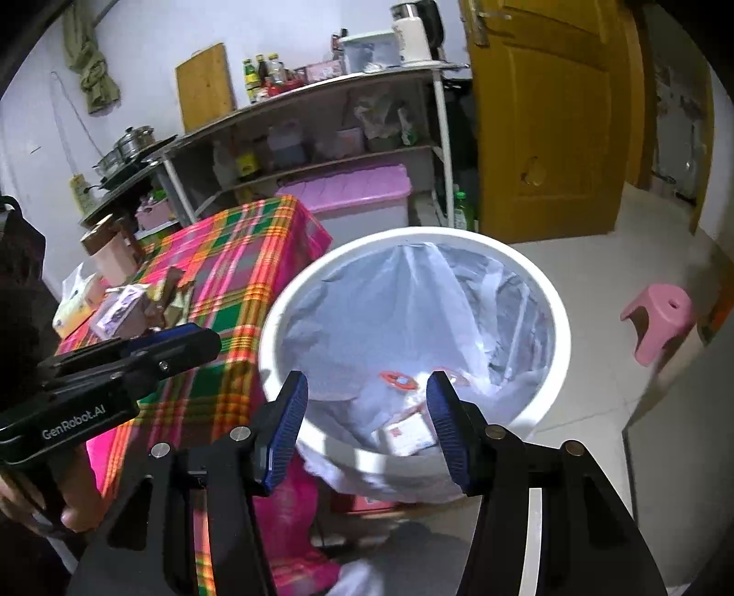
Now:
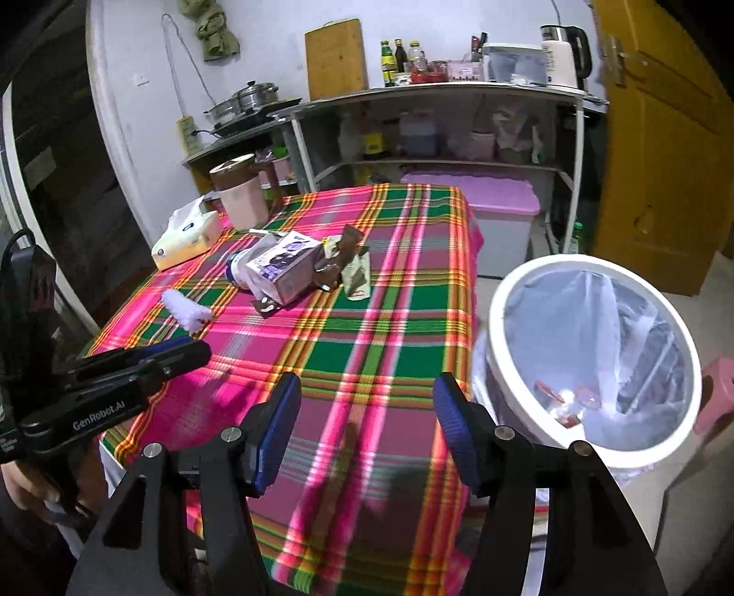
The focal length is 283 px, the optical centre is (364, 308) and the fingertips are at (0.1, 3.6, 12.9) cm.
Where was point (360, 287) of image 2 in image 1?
[178, 322]
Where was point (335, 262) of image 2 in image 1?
[160, 304]
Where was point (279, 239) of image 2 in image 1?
[119, 295]
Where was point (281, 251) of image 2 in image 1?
[119, 306]
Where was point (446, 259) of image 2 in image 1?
[250, 275]
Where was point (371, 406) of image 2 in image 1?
[173, 426]
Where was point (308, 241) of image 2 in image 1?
[136, 292]
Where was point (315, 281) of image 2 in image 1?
[148, 325]
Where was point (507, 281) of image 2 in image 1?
[295, 282]
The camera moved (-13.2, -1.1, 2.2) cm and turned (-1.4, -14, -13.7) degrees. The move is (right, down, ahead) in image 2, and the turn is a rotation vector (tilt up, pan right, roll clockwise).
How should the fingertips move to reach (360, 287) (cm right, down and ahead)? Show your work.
Same point in image 1: (178, 322)
Lens distortion: too large to triangulate
Estimated depth ≈ 29.2 cm
Right of the camera = (x − centre x) × depth / focal length = (360 − 364) × 29.2 / 283 = -0.4 cm
Down from the camera = (y − centre y) × depth / focal length = (287 − 308) × 29.2 / 283 = -2.2 cm
From the fingertips = (right, down, depth) − fingertips = (-0.4, -2.2, 29.2) − (0.1, 3.6, 12.9) = (-0.5, -5.8, 16.3) cm
Between the fingers? no
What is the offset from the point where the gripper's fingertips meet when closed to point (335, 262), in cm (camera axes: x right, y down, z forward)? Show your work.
Same point in image 1: (160, 304)
Lens distortion: too large to triangulate
Estimated depth ≈ 29.6 cm
Right of the camera = (x − centre x) × depth / focal length = (335 − 364) × 29.6 / 283 = -3.0 cm
Down from the camera = (y − centre y) × depth / focal length = (262 − 308) × 29.6 / 283 = -4.8 cm
From the fingertips = (right, down, depth) − fingertips = (-3.0, -4.8, 29.6) − (0.1, 3.6, 12.9) = (-3.1, -8.4, 16.7) cm
Between the fingers? no
